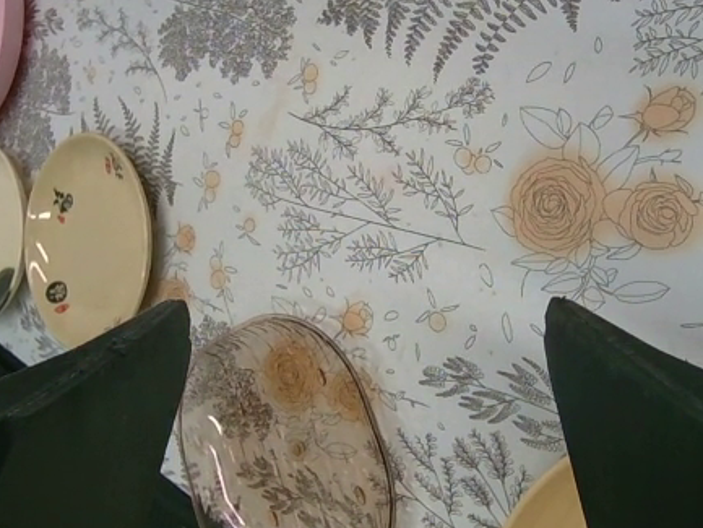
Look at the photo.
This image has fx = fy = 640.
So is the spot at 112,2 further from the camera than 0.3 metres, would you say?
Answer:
yep
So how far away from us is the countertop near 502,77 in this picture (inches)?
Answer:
10.8 inches
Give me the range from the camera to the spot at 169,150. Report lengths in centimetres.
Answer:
41.4 centimetres
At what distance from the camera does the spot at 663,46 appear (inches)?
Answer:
9.3 inches
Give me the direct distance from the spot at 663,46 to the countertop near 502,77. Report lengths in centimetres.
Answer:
6.6 centimetres
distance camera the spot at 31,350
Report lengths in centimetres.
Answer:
52.4 centimetres
